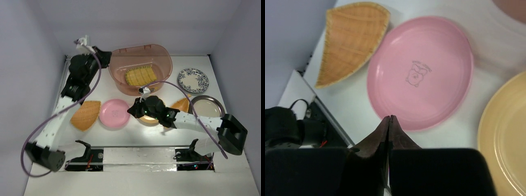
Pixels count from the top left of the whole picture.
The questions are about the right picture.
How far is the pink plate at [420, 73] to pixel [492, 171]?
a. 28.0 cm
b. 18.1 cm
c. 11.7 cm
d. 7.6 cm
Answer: b
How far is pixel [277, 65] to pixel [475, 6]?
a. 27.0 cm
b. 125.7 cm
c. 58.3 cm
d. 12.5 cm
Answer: c
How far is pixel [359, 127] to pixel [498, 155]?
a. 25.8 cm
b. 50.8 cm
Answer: a
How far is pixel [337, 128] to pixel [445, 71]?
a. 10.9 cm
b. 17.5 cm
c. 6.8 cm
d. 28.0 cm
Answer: d
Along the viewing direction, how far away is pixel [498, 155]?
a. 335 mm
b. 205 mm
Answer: b
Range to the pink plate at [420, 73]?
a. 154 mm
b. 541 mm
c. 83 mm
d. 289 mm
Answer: d
